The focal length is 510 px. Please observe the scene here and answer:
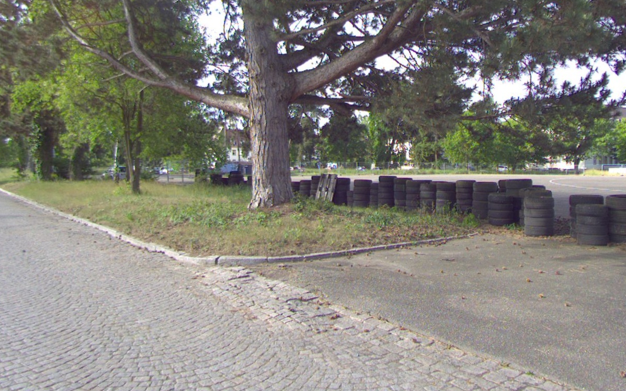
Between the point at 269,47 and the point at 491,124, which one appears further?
the point at 491,124

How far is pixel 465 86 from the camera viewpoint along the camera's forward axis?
48.3 ft

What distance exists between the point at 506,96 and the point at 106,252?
990cm

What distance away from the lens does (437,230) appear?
10.6 meters

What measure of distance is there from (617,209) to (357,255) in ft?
17.4

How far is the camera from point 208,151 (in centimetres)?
2636

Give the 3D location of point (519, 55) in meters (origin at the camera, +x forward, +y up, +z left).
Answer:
(6.58, 1.77, -2.71)

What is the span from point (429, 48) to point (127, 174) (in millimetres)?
16393

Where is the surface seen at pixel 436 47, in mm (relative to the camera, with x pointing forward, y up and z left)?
(8236, 2320, -2033)

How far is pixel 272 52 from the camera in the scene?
12240mm

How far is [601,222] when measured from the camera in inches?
386

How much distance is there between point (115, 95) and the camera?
21162mm

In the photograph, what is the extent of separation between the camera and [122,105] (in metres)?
25.1

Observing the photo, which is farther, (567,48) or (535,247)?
(535,247)

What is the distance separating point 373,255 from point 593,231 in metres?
4.54

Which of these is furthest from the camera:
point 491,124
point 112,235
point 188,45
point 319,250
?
point 188,45

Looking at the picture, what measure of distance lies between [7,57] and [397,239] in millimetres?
14691

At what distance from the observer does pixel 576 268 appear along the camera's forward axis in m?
7.18

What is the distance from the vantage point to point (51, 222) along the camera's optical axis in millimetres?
14208

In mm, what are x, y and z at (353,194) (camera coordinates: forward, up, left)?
(18431, 54, -1469)

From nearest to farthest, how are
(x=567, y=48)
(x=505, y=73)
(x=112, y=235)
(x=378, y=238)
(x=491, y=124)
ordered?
1. (x=505, y=73)
2. (x=567, y=48)
3. (x=378, y=238)
4. (x=112, y=235)
5. (x=491, y=124)

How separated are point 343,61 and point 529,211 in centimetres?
520
